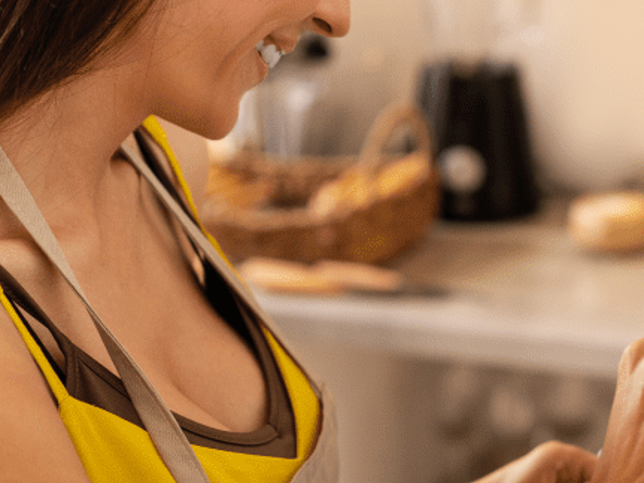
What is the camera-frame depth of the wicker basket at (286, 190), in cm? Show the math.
Edge pixels: (205, 224), (432, 154)
Real size parallel to the image plane ≈ 34.2 cm
Size in the image = √((432 − 205)² + (224 − 154)²) = 238 px
Focal length ≈ 1470 px
Distance = focal length × real size ÷ size in the image = 1470 × 34.2 ÷ 238 = 211.2 cm
